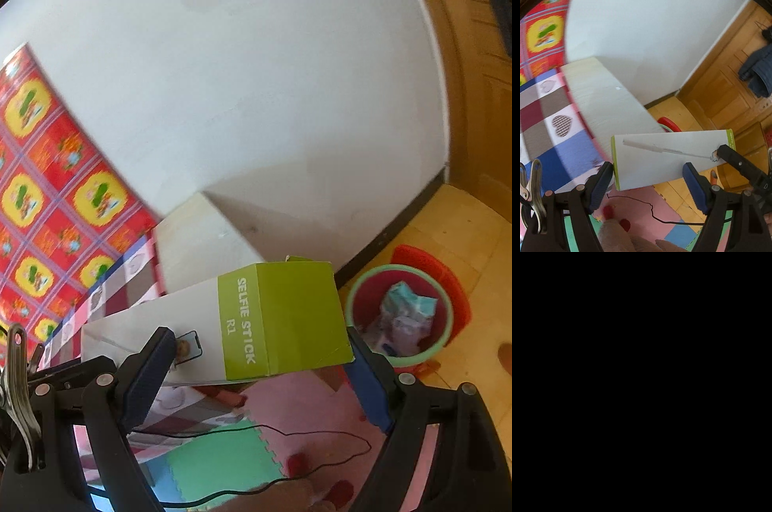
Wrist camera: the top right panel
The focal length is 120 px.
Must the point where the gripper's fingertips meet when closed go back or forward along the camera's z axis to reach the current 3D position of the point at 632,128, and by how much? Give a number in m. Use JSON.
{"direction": "forward", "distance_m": 0.149}

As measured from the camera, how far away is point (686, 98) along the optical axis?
5.278ft

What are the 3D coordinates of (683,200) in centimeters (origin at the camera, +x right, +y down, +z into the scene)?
(37.9, 74.5, 97.9)

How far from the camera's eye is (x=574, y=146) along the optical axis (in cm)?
20.8

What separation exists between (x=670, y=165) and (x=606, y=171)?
7.5 cm

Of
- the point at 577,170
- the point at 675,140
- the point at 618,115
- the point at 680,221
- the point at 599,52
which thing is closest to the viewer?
the point at 675,140

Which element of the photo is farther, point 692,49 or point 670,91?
point 670,91

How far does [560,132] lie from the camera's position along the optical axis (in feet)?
0.69

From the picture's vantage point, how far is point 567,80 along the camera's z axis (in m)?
0.28

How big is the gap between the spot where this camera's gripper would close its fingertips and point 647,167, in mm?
6

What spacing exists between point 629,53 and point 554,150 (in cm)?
52.3

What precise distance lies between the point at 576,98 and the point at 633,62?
430mm

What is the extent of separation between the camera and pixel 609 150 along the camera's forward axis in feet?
0.76

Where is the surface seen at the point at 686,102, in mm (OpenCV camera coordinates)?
(590, -342, 1631)

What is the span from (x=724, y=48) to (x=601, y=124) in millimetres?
1496

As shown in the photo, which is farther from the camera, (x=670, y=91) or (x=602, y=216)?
(x=670, y=91)

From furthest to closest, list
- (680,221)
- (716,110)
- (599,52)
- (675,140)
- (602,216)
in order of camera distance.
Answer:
(716,110), (680,221), (602,216), (599,52), (675,140)

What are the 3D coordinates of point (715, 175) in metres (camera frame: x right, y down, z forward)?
(0.865, 0.607, 1.210)

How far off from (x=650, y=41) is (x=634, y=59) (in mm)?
137

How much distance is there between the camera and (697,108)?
153.2 centimetres

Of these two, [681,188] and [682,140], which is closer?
[682,140]

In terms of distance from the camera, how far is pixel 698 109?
1.52 m

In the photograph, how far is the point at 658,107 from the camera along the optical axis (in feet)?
4.78

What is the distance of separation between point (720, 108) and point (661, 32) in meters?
1.18

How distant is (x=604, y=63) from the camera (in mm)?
454

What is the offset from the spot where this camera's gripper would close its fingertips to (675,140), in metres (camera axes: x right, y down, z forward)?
(0.034, -0.023, 0.014)

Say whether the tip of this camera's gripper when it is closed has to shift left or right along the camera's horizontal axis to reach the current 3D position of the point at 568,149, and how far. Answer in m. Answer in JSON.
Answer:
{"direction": "left", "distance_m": 0.159}
